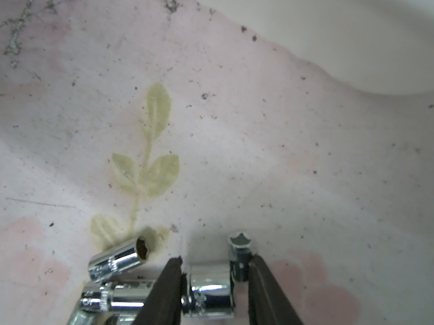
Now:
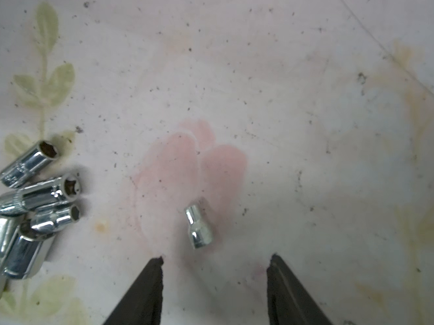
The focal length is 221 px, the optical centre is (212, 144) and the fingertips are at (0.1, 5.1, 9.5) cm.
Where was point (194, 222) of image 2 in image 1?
out of view
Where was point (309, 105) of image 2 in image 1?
out of view
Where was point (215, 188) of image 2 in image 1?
out of view
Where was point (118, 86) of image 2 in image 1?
[226, 192]
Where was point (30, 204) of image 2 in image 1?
[116, 309]
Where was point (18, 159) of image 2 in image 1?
[110, 252]
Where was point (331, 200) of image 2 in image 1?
out of view
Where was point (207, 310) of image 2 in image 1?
out of view
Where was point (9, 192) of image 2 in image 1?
[94, 286]
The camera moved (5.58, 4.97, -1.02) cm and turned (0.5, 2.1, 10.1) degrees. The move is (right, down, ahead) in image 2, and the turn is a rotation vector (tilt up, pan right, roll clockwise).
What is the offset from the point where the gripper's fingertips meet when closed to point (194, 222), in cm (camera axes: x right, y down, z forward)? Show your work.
Match in image 1: out of view, so can't triangulate
Depth ≈ 11.2 cm
Right of the camera ≈ -0.9 cm
Down from the camera ≈ 3.7 cm
Offset = (right, down, depth) − fingertips = (-0.9, 3.7, 11.2) − (0.1, 5.1, 9.5) = (-1.0, -1.4, 1.7) cm
Would the fingertips close on that exact spot? no
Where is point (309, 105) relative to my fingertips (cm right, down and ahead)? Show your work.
Match in image 1: out of view, so can't triangulate
Depth ≈ 10.7 cm
Right of the camera = (x − centre x) × depth ÷ focal length = (309 − 212) × 10.7 ÷ 221 = 4.7 cm
Down from the camera = (y − centre y) × depth ÷ focal length = (105 − 144) × 10.7 ÷ 221 = -1.9 cm
Offset = (right, down, depth) − fingertips = (4.7, -1.9, 10.7) − (0.1, 5.1, 9.5) = (4.6, -7.0, 1.2) cm
Would the fingertips close on that exact spot? no
